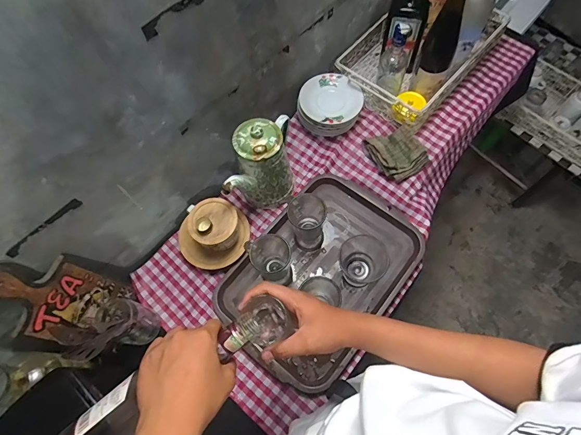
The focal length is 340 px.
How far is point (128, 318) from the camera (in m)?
0.628
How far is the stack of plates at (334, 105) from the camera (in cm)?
84.7
